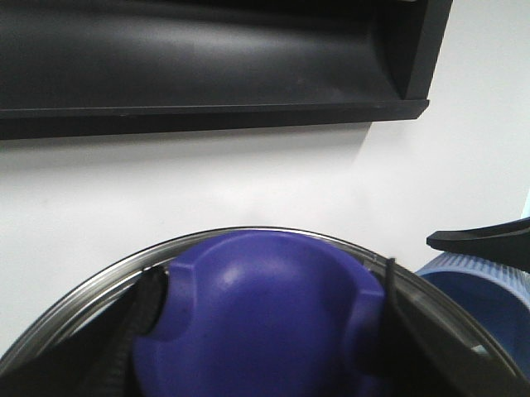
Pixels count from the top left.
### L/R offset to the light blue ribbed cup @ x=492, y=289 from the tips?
Right 137mm.

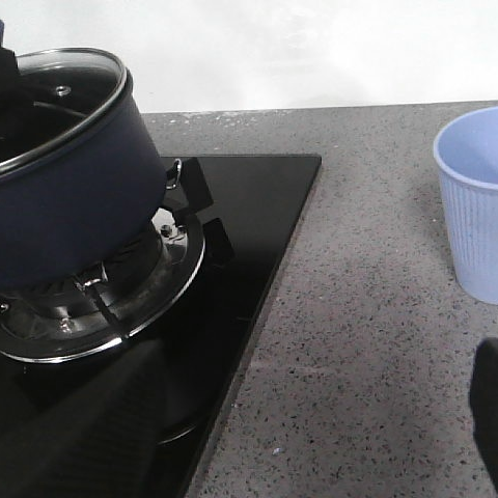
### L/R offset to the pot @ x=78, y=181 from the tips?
Left 140mm.

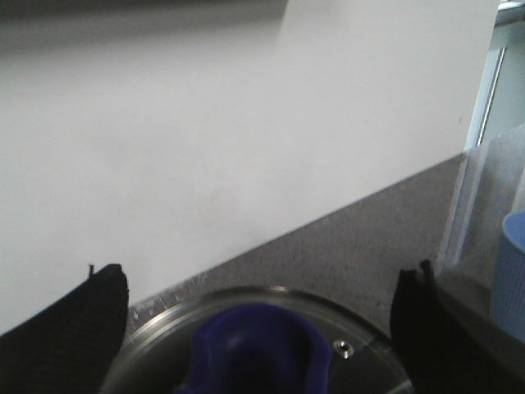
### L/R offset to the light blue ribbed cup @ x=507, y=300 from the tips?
Right 223mm.

